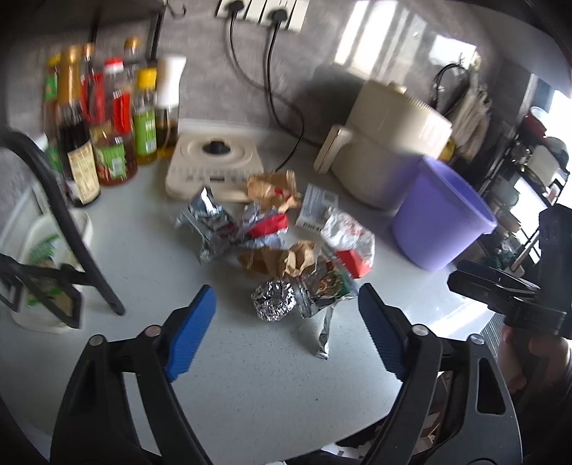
Determine whether the purple bucket at column 442, row 218 or the crumpled foil ball at column 274, row 299 is closer to the camera.
Answer: crumpled foil ball
Say how much deeper point column 429, row 311 sits than the speckled counter at column 250, row 386. I need it in millimetres. A rough figure will do. Just the number.
Answer: 117
How far does the camera sit from point column 286, row 109? I need it in millimetres. A rough figure will do. Just the number.
Answer: 464
Please tell me the depth of point column 162, row 151 as seen from the camera. I need it in millimetres. A rough figure will do. Just the number.
Answer: 385
From this vantage point, how far off is the printed snack wrapper at column 327, row 286? I need it in millimetres. A rough figure will do. Just the number.
Answer: 229
What is the depth value of point column 435, row 206? I need it in millimetres. A rough figure will do. Just the number.
Answer: 288
Point column 228, row 178 vs point column 322, row 326: is the first one nearer the camera? Answer yes or no.
Answer: no
Give the depth of point column 180, row 202 relative to the camera. I need it in millimetres. A rough figure will do. Just the number.
Answer: 318
